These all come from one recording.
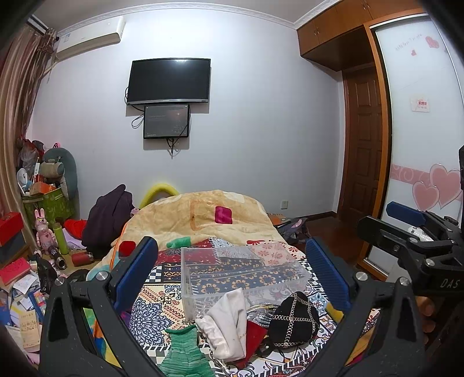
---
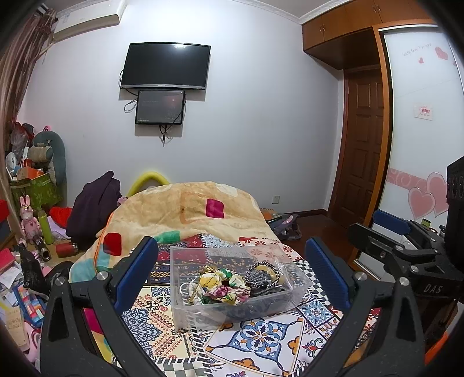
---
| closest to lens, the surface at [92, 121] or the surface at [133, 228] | surface at [133, 228] |
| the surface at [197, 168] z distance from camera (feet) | 5 |
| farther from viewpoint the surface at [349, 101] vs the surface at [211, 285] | surface at [349, 101] |
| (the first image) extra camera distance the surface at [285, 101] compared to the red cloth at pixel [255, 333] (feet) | 5 |
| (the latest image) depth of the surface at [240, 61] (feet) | 4 |
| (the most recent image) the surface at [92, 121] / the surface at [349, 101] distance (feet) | 9 |
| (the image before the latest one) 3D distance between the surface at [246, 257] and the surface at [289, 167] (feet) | 5 |
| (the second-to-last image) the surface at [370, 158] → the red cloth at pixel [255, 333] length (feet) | 7 |
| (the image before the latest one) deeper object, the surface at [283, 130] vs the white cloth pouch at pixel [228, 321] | surface at [283, 130] |
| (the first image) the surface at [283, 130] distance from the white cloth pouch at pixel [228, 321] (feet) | 6 |
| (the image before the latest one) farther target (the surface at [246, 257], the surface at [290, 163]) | surface at [290, 163] |
